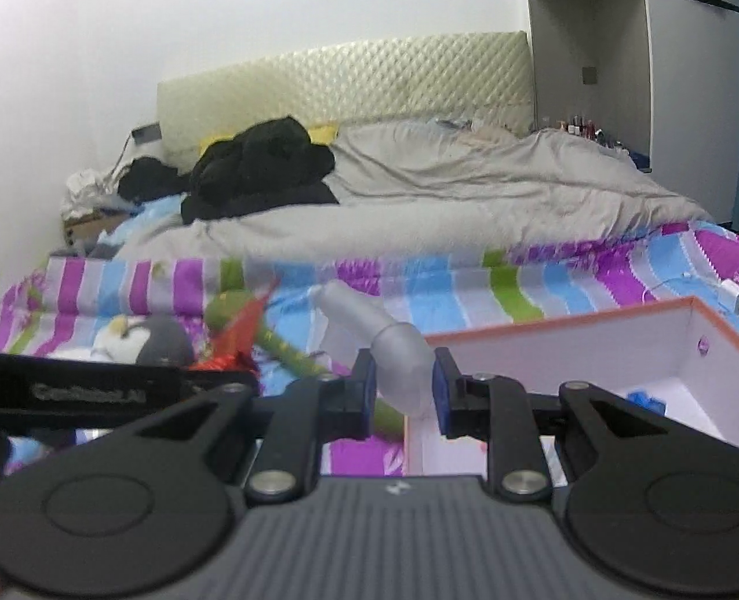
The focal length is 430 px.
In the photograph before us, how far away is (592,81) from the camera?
1809mm

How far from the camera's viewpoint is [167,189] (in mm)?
1743

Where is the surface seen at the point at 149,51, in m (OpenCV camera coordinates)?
(-1.148, -1.221, 1.714)

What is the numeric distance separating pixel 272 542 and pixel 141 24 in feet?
7.962

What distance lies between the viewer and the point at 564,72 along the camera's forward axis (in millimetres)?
1787

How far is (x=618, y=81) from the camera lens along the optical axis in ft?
5.371

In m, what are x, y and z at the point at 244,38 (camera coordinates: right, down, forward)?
(-0.623, -1.233, 1.733)

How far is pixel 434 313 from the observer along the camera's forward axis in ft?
2.163

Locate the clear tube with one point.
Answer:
(388, 344)

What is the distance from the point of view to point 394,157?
1114 millimetres

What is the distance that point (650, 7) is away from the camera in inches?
48.27

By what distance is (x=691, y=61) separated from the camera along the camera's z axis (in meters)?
1.337

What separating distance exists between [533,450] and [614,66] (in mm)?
2248

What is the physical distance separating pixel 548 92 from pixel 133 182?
2037 mm

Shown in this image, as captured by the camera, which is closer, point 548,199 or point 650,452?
point 650,452

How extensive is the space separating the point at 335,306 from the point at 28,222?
190.9cm

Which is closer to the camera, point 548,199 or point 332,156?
point 548,199

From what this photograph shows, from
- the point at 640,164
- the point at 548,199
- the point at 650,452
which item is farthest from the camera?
the point at 640,164
